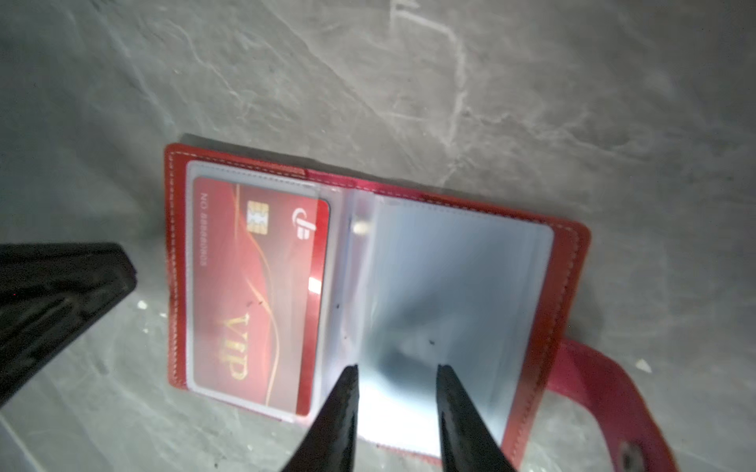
Where is the red credit card relative to the red card holder seen at [571, 243] in the image, left or right? Left.
With this view, which vertical direction should the gripper go to avoid bumping into the red credit card? Down.
Can you tell me whether the gripper should move up or down in the image to get closer to the red card holder seen at [571, 243]? Up.
